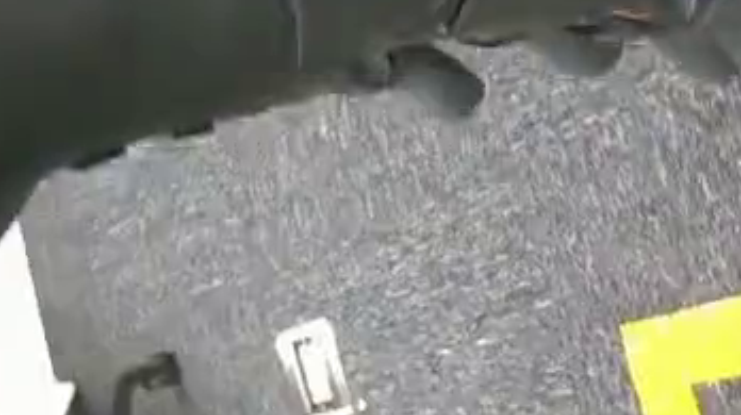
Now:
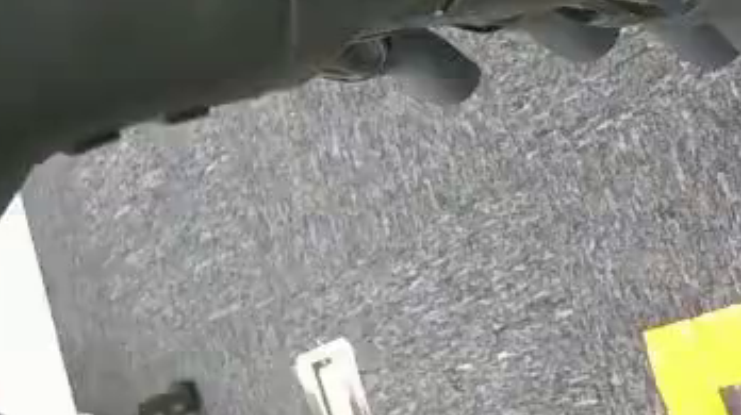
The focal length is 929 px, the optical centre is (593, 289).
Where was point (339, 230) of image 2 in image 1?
[323, 211]
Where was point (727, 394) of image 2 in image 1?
[699, 390]
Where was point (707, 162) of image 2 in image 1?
[689, 162]
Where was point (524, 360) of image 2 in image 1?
[503, 348]
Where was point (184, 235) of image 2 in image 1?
[168, 207]
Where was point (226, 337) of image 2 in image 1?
[208, 312]
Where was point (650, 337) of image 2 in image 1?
[627, 330]
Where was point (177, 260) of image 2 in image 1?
[161, 233]
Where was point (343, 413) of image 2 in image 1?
[322, 393]
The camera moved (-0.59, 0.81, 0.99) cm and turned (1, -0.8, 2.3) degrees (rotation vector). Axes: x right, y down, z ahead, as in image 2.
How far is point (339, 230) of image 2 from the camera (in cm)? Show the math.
Same point in image 1: (323, 211)
Lens distortion: small
Without the rotation = (323, 211) rotated by (-1, 0.8, -2.3) degrees = (335, 238)
Disparity in y = 238 - 230 = 8 px, too small to triangulate
Estimated depth ≈ 95.8 cm
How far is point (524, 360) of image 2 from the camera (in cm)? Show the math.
Same point in image 1: (503, 348)
Lens distortion: small
Without the rotation = (503, 348) rotated by (-1, 0.8, -2.3) degrees = (519, 368)
Disparity in y = 368 - 360 = 8 px, too small to triangulate
Estimated depth ≈ 84.0 cm
